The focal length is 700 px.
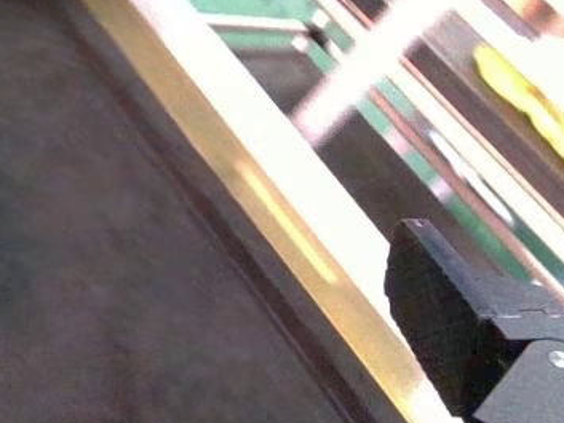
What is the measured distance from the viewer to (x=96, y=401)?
0.239 m

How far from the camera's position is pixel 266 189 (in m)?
0.353

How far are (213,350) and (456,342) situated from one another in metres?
0.170

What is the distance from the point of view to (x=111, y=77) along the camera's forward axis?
365 mm

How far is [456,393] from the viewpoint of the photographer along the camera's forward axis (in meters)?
0.138

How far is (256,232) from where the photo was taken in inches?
13.01

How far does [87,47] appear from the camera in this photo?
1.218 ft

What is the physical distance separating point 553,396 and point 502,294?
3.3cm

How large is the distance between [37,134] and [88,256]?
0.068m

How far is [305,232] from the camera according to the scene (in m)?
0.348

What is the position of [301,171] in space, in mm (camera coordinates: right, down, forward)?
(10, -27, 490)

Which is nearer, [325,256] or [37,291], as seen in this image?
[37,291]

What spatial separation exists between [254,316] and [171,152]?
0.091 metres

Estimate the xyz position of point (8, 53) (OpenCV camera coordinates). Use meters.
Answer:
(-0.136, -0.080, 0.329)

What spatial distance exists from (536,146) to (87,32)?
60.8 centimetres

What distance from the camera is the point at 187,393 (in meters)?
0.269

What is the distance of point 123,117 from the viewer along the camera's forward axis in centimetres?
35.5

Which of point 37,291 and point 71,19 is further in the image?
point 71,19

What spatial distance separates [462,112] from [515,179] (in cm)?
9.4

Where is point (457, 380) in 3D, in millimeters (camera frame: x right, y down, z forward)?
(31, 31, 138)
